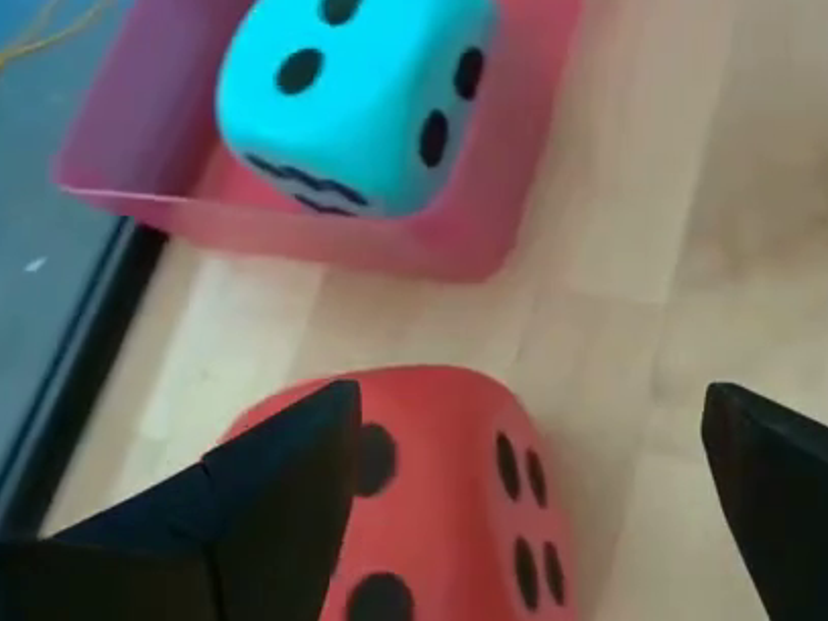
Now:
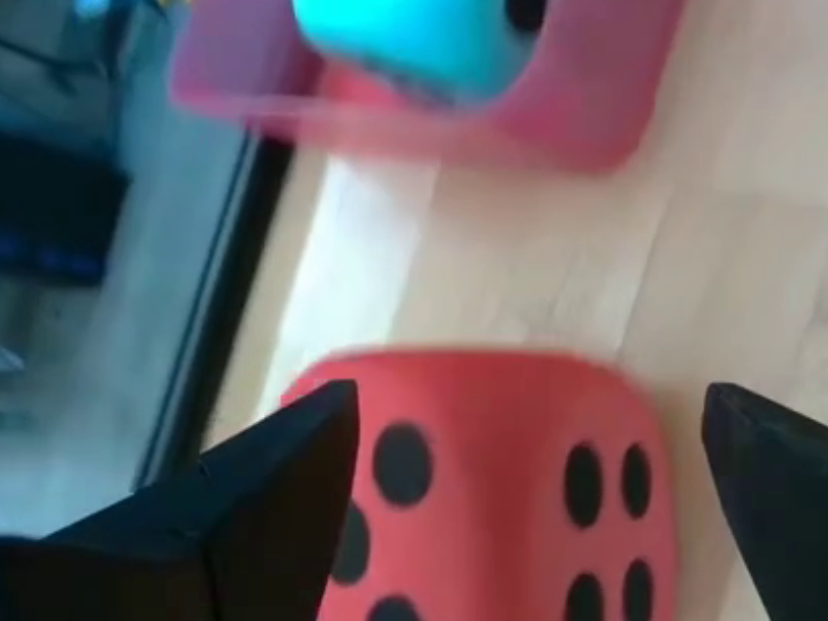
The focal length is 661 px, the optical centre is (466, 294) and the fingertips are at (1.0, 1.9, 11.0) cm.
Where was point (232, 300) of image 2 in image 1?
[87, 387]
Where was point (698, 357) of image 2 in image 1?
[563, 417]
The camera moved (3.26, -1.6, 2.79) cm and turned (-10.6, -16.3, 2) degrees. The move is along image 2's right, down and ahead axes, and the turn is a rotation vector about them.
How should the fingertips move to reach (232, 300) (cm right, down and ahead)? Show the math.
Match in image 1: (87, 387)
Lens distortion: small
Corrected for the turn = (87, 387) rotated by (10.6, 16.3, -2) degrees = (310, 269)
Disparity in x = 310 - 232 = 78 px
Pixels from centre = 310 - 466 = -156 px
Depth = (focal length · move right - pixels from centre · move ahead) / disparity = (661 · 3.26 - (-156) · 2.79) / 78 = (2154.86 - (-435.24)) / 78 = 2590.1 / 78 = 33.2 cm
Right of the camera = (x - centre x) · depth / focal length = (232 - 466) · 33.2 / 661 = -11.8 cm
Down from the camera = (y - centre y) · depth / focal length = (300 - 294) · 33.2 / 661 = 0.3 cm
Offset = (right, down, depth) - fingertips = (-11.8, 0.3, 33.2) - (1.0, 1.9, 11.0) = (-12.8, -1.6, 22.2) cm
Between the fingers? no
